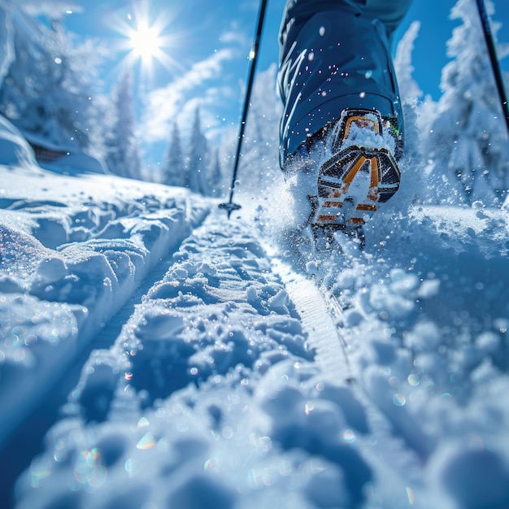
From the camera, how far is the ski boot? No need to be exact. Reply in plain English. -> Looks like 619 millimetres.
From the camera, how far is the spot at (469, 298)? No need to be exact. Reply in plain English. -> Looks like 465 millimetres.
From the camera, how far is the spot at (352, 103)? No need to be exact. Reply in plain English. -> Looks like 620 millimetres.
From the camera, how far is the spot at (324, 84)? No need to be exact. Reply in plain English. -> Looks like 645 millimetres.
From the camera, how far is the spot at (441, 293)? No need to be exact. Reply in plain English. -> Looks like 472 millimetres.
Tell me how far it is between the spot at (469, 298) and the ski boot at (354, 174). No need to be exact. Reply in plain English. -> Approximately 285 millimetres.
